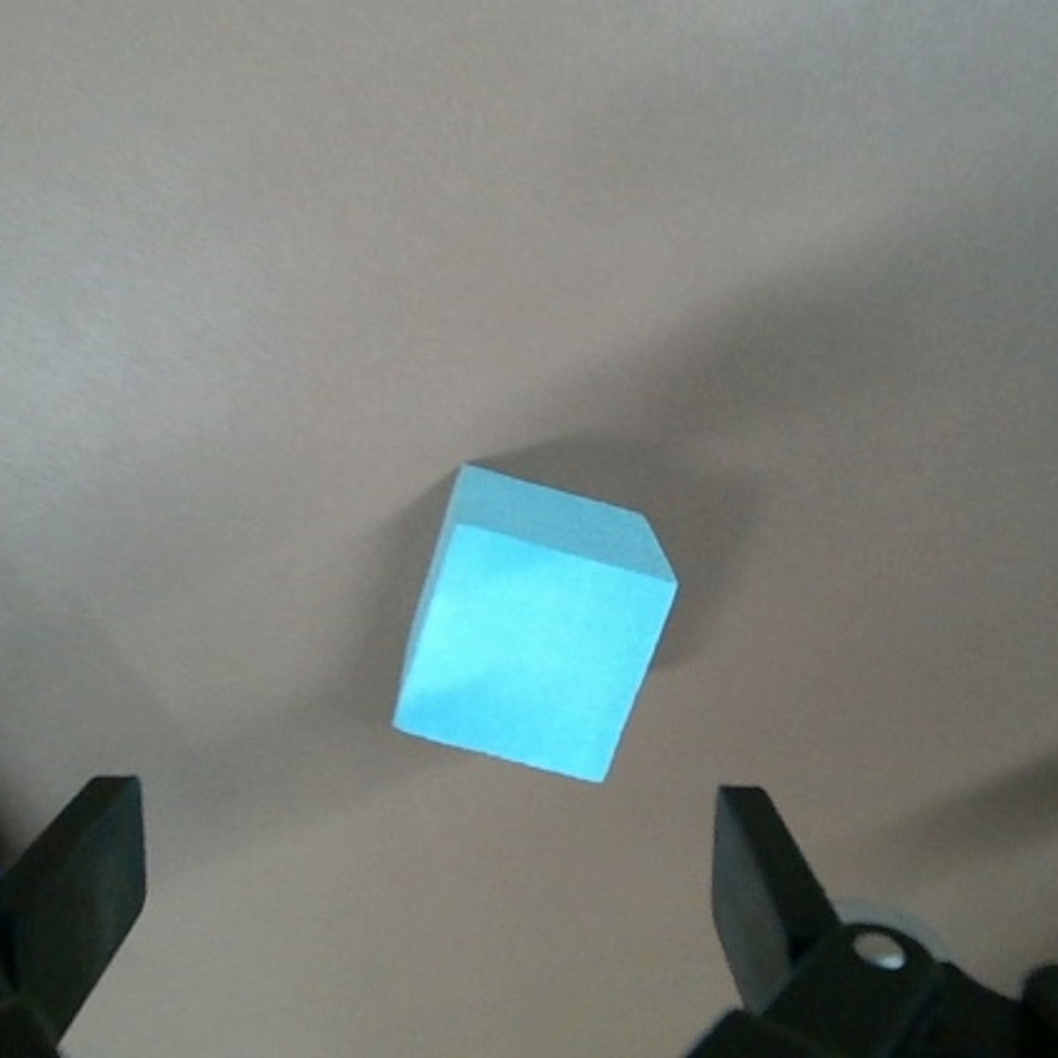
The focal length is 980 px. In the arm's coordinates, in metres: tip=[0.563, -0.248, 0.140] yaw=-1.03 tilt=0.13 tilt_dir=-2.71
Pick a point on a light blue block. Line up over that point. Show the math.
Light blue block: pixel (547, 595)
Where the gripper would land: (456, 633)
Gap right in the picture ≈ 0.024 m
Gap up in the picture ≈ 0.010 m
Picture right, in the arm's axes = (cos(yaw), sin(yaw)) = (cos(-1.03), sin(-1.03)) = (0.515, -0.857)
Picture up, in the arm's axes = (-sin(yaw), cos(yaw)) = (0.857, 0.515)
Move = gap right · picture right + gap up · picture up = 0.024 · (0.515, -0.857) + 0.010 · (0.857, 0.515) = (0.021, -0.015) m
New position = tip + move = (0.563, -0.248) + (0.021, -0.015) = (0.584, -0.263) m
Length of the move = √(0.021² + (-0.015)²) = 0.026 m
Already lined up (within 0.02 m)? 0.026 ≥ 0.02, so no
